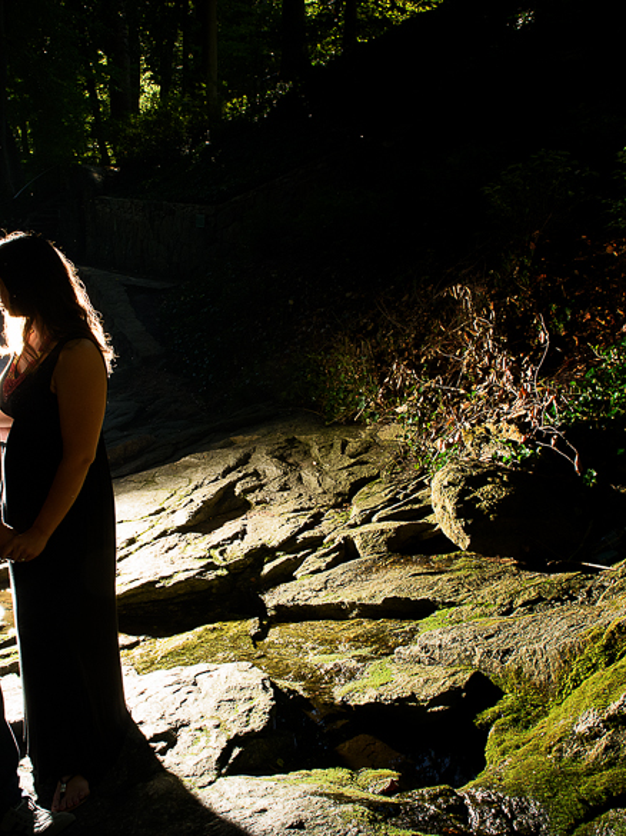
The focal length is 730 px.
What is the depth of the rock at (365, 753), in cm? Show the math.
Opposite edges: (338, 756), (402, 754)
Real span ≈ 24.7 cm
Span in pixels = √((402 - 338)² + (756 - 754)²) = 64 px
Distance = focal length × real span / span in pixels = 730 × 24.7 / 64 = 281.7 cm
